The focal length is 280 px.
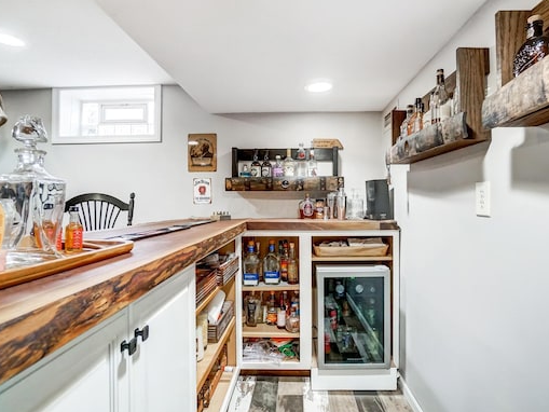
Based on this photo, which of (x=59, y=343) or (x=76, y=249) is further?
(x=76, y=249)

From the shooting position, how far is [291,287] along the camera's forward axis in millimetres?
2055

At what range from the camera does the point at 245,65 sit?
165cm

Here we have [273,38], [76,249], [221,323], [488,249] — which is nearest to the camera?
[76,249]

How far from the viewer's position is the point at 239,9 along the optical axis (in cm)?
116

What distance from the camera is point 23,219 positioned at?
706 millimetres

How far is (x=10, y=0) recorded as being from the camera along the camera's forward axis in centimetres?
158

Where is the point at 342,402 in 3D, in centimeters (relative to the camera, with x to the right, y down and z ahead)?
(44, 125, 178)

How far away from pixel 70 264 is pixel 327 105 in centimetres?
215

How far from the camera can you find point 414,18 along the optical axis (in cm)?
117

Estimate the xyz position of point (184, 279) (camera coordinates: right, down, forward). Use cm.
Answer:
(-32, 27, 107)

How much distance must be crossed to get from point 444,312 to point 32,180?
5.46 feet

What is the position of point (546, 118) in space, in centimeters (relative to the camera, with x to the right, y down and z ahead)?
(73, -23, 70)

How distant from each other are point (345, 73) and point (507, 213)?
4.02 feet

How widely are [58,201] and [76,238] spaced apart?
114 millimetres

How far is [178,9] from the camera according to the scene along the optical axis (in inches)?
46.2

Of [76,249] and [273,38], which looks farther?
[273,38]

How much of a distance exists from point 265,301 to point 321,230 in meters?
0.83

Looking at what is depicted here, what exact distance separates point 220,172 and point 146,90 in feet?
3.44

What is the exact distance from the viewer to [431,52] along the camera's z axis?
143cm

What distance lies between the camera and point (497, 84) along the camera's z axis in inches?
32.3

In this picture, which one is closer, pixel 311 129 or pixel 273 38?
pixel 273 38

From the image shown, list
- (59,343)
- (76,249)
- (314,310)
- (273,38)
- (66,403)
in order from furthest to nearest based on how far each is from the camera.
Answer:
(314,310) → (273,38) → (76,249) → (66,403) → (59,343)
